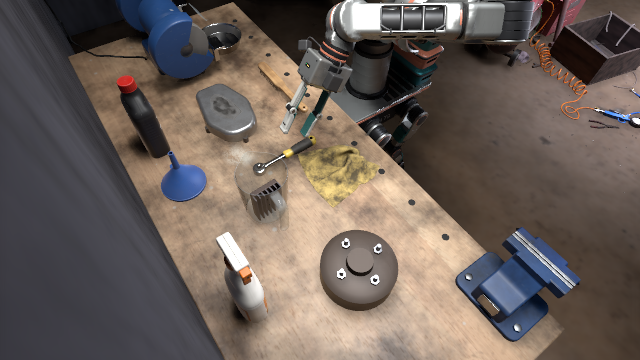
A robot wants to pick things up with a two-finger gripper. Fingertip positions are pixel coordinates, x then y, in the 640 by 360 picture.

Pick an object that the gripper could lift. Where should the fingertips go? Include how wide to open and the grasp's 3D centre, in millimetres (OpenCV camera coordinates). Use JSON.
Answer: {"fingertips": [[115, 94], [144, 86]], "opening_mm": 69, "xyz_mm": [-454, -214, 928]}

